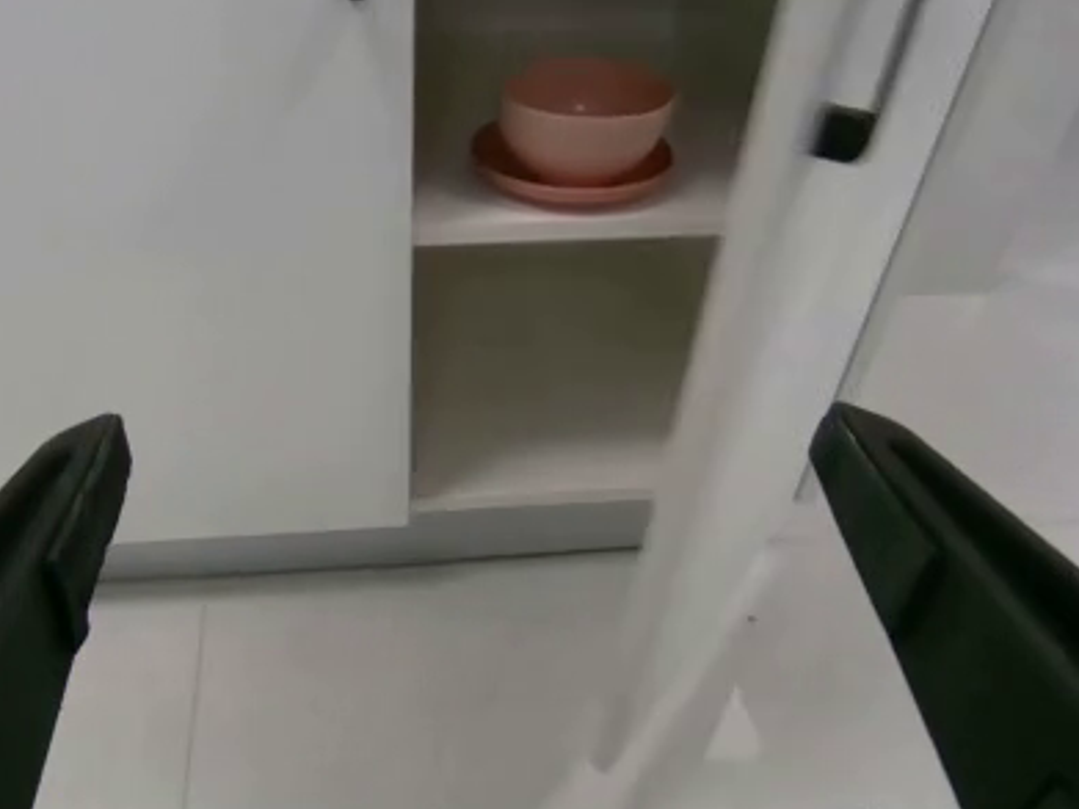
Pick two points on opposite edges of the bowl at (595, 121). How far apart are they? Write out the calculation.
True size ≈ 13.0 cm
Opposite edges: (500, 121), (669, 121)
Size in the image = 669 - 500 = 169 px
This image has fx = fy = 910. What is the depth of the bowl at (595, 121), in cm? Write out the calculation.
Distance from the camera = focal length · true size / size in the image = 910 · 13.0 / 169 = 70.0 cm
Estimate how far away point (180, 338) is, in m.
0.72
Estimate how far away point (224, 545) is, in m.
0.91
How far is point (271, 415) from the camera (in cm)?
77.6
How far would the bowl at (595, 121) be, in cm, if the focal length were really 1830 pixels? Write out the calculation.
Distance from the camera = focal length · true size / size in the image = 1830 · 13.0 / 169 = 140.8 cm
